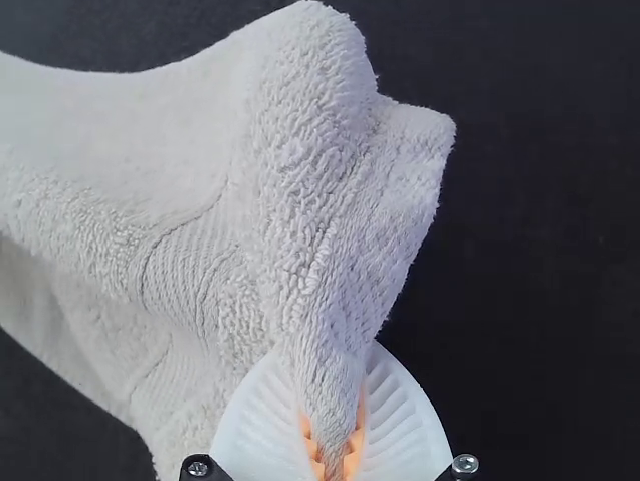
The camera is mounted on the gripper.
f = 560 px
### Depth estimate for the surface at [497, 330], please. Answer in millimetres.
Depth: 203 mm.

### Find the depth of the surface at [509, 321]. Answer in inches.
It's 8.0 in away.

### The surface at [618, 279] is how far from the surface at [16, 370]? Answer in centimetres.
About 30.8 cm, straight-line.

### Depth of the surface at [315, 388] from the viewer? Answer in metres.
0.123 m, roughly.

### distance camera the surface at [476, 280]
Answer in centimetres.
The camera is 21.1 cm from the surface at [476, 280].

